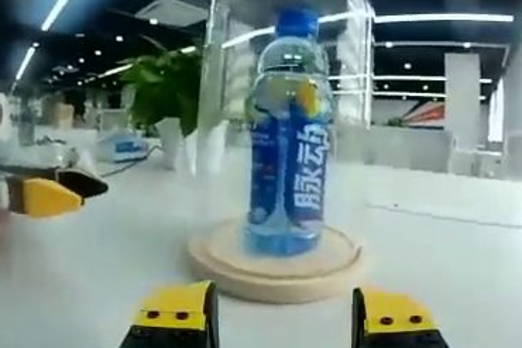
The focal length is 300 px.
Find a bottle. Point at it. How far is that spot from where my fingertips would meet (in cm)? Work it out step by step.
Where the fingertips would meet: at (310, 265), depth ≈ 12.8 cm
Bottle: at (291, 99), depth ≈ 22.8 cm
Ahead = object depth - fingertip depth = 22.8 - 12.8 = 10.0 cm
Right of the fingertips ≈ -0.7 cm
Down from the fingertips ≈ -9.0 cm
Straight-line distance = √(ahead² + right² + down²) = √(10.0² + (-0.7)² + (-9.0)²) = 13.5 cm
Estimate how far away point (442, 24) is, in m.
3.878
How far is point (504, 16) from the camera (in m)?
3.125
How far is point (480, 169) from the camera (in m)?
2.569
